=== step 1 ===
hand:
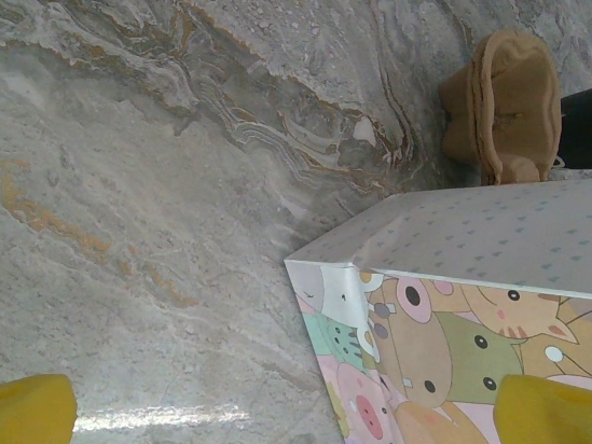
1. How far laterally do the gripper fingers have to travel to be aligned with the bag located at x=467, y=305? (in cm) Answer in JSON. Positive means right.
{"right_cm": 6.8}
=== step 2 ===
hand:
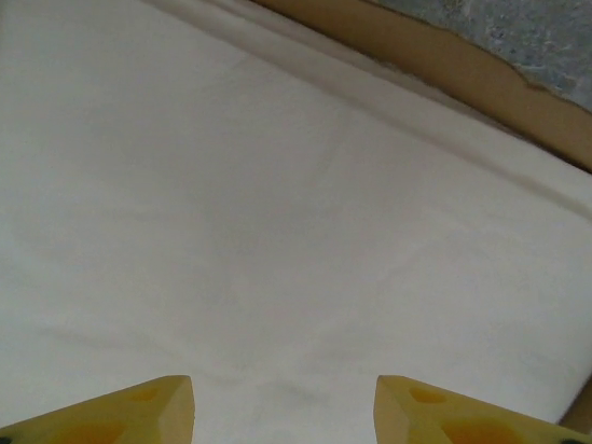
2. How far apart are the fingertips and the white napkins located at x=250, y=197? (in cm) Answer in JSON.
{"value_cm": 5.3}
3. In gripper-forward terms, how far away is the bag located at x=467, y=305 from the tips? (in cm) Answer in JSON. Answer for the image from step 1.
{"value_cm": 6.3}
